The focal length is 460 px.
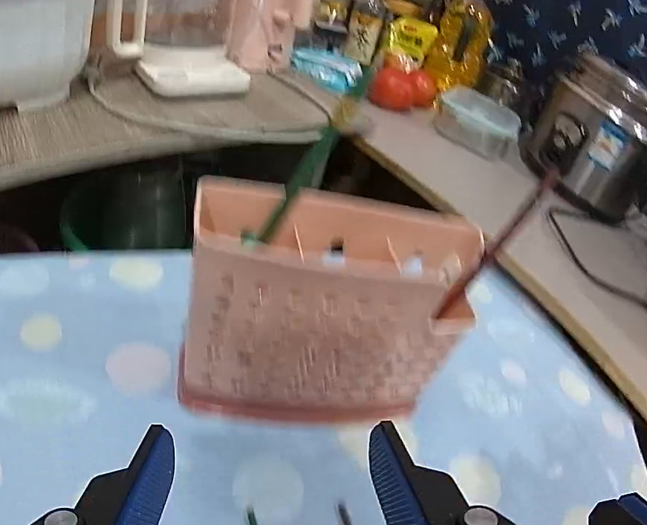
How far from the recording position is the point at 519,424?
36.7 cm

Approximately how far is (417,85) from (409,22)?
19.3 centimetres

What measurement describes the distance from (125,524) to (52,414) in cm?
24.2

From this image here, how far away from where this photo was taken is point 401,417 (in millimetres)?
342

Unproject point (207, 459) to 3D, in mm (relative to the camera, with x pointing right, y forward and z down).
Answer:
(-74, 272, 128)

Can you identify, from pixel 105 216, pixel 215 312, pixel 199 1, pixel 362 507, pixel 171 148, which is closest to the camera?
pixel 215 312

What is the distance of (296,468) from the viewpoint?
0.285m

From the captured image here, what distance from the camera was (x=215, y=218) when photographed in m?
0.269

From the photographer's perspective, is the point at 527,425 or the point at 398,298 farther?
the point at 527,425

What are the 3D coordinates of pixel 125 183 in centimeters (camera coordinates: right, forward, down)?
(-28.6, 61.9, -12.1)

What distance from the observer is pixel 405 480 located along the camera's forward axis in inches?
3.54

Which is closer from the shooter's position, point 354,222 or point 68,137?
point 354,222

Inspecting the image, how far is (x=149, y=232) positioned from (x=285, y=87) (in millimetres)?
310

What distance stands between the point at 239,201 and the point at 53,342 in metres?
0.186

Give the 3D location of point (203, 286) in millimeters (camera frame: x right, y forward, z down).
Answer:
(-63, 234, 12)

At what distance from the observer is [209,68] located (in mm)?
583

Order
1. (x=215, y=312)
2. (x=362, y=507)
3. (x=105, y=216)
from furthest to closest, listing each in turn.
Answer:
(x=105, y=216), (x=362, y=507), (x=215, y=312)

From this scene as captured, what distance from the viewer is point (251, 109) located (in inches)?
22.54

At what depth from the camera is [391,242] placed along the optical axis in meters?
0.307

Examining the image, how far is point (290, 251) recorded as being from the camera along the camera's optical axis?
11.55 inches

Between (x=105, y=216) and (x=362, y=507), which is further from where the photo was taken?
(x=105, y=216)

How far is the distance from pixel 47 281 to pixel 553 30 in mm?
1147

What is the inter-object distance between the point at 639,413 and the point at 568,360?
0.118m
